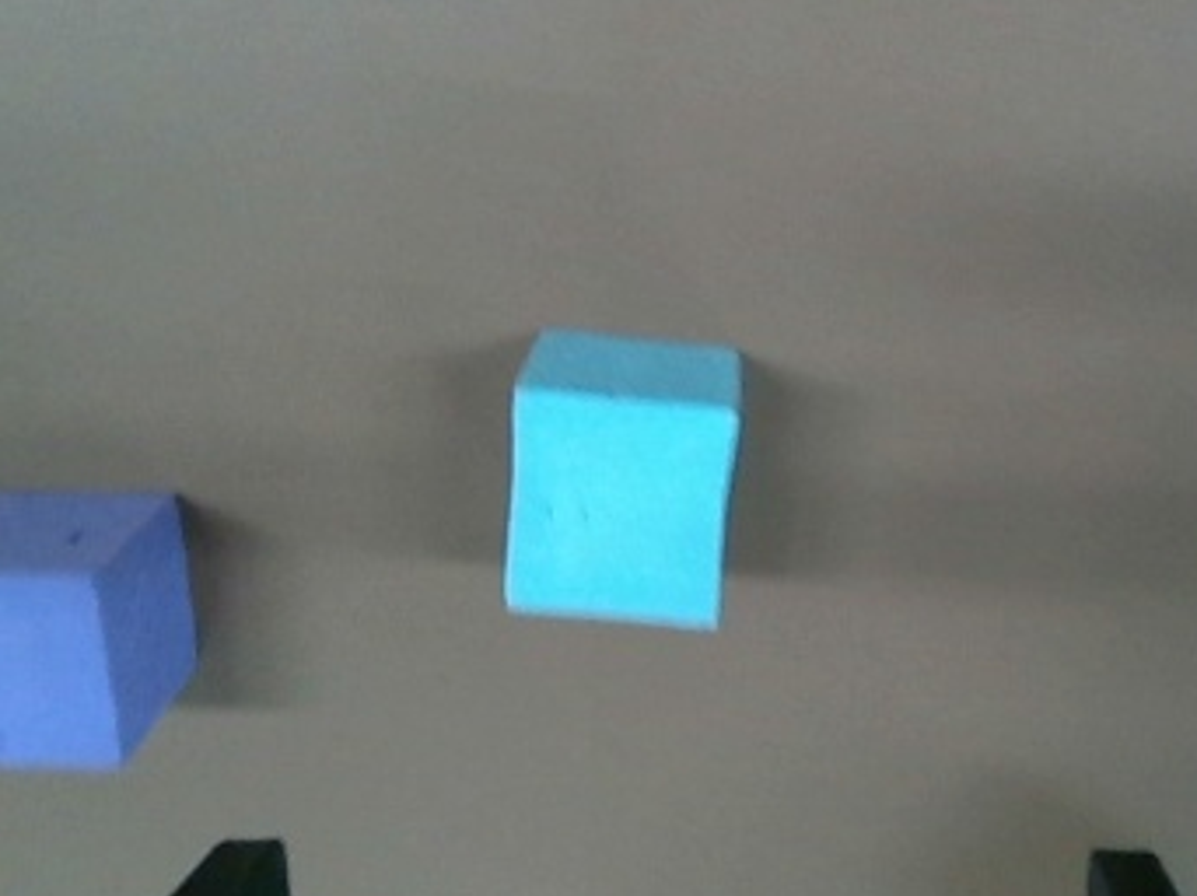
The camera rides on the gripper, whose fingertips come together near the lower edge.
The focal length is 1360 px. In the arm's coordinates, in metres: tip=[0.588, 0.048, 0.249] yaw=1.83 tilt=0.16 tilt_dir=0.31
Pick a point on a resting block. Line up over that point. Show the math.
Resting block: at (29, 617)
Spot straight below the gripper: (733, 396)
Error right in the image ≈ -0.192 m
Error up in the image ≈ -0.057 m
Image right, in the arm's axes = (cos(yaw), sin(yaw)) = (cos(1.83), sin(1.83)) = (-0.256, 0.967)
Image up, in the arm's axes = (-sin(yaw), cos(yaw)) = (-0.967, -0.256)
Move = error right × image right + error up × image up = -0.192 × (-0.256, 0.967) + (-0.057) × (-0.967, -0.256) = (0.104, -0.171) m
Goal = tip + move = (0.588, 0.048) + (0.104, -0.171) = (0.692, -0.123) m
Length of the move = √(0.104² + (-0.171)²) = 0.200 m
Lined up before moving (within 0.02 m)? 0.200 ≥ 0.02, so no
